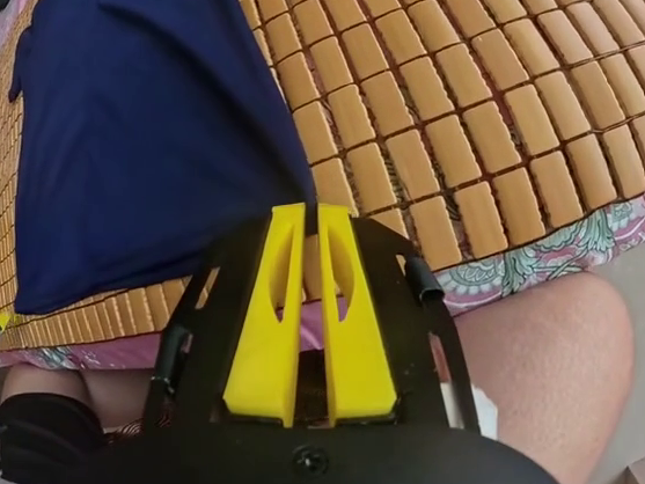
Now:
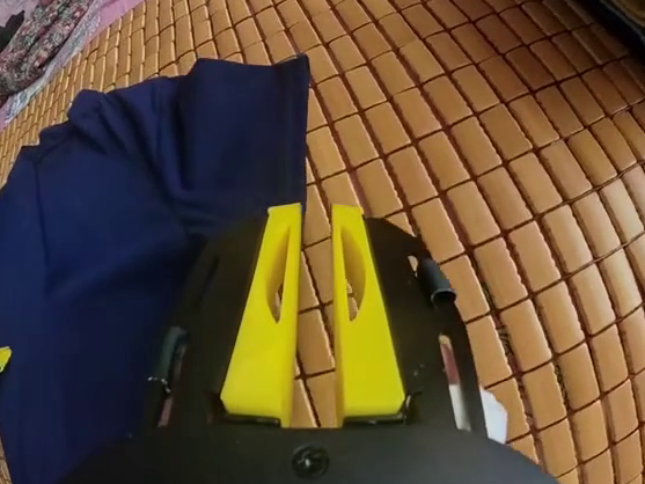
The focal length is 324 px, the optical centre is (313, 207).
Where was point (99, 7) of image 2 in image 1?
out of view
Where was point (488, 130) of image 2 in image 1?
out of view
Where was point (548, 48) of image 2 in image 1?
out of view
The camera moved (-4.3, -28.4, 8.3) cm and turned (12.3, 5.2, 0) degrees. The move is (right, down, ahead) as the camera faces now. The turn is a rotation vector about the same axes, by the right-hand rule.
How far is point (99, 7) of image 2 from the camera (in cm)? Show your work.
Same point in image 1: out of view, so can't triangulate
Depth: about 41.6 cm
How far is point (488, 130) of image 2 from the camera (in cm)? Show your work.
Same point in image 1: out of view, so can't triangulate
Depth: about 17.6 cm
